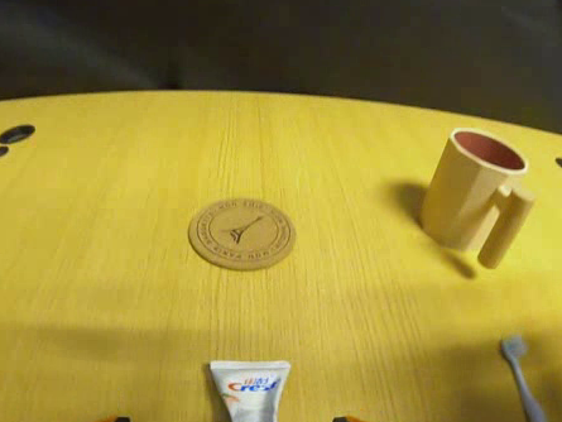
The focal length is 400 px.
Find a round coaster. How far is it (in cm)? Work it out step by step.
Pixel: (241, 230)
Opposite edges: (188, 234), (293, 234)
Size in the image = 293 - 188 = 105 px
Physical size ≈ 8.7 cm
Distance = focal length × physical size / size in the image = 400 × 8.7 / 105 = 33.1 cm
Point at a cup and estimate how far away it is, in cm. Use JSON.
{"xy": [483, 167], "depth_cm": 26.1}
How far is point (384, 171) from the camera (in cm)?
42.6
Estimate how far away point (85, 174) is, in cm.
38.9
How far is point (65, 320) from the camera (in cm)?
25.4
